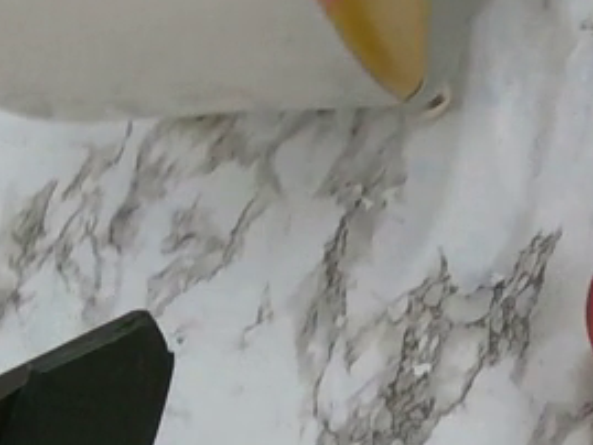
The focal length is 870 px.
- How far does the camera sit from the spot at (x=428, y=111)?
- 41.9 centimeters
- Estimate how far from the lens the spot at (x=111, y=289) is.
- 47.9 centimeters
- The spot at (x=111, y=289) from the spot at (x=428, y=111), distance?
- 19.3 centimeters
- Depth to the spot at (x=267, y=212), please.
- 45.3 centimeters
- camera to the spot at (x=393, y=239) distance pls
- 42.3 centimeters
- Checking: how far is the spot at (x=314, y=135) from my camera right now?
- 45.1 centimeters
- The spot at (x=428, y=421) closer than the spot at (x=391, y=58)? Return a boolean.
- false
